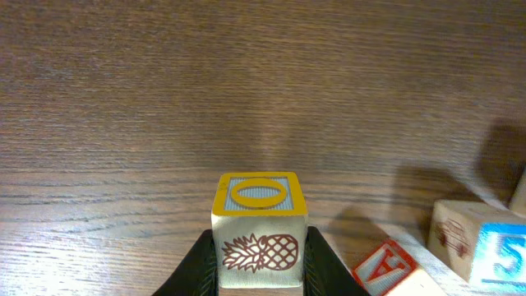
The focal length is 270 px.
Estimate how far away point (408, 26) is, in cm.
13.1
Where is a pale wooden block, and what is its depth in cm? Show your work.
Pixel: (260, 206)
Edges: (213, 229), (306, 229)
Size in the image = 306 - 213 = 93 px
Real size: about 2.9 cm
Distance = focal length * real size / size in the image = 270 * 2.9 / 93 = 8.4 cm
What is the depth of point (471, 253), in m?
0.115
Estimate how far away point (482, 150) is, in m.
0.138
